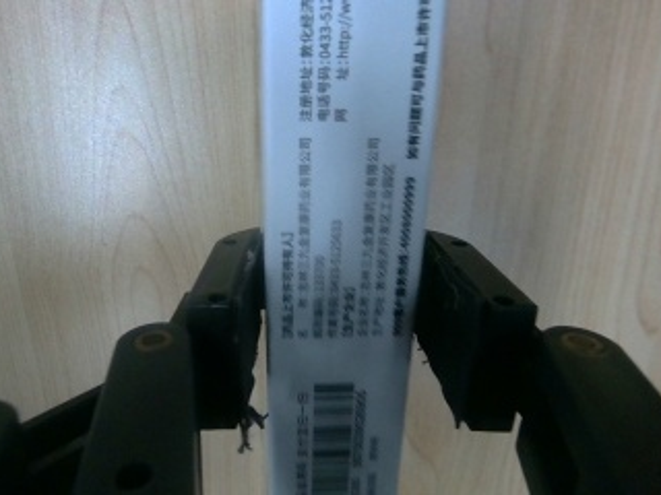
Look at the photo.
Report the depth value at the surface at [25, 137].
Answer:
14.7 cm
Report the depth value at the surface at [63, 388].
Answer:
18.1 cm
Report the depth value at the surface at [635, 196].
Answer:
19.5 cm
